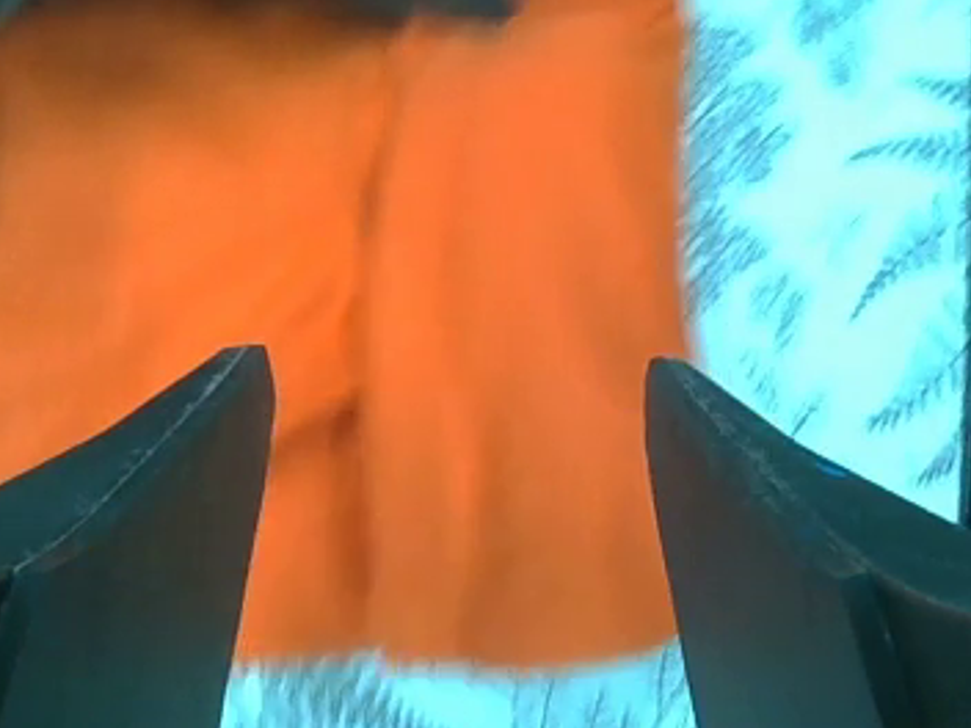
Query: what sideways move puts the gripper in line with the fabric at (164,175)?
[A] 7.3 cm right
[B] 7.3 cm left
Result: [B] 7.3 cm left
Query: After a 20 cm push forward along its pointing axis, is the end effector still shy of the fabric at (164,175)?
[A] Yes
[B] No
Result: [B] No
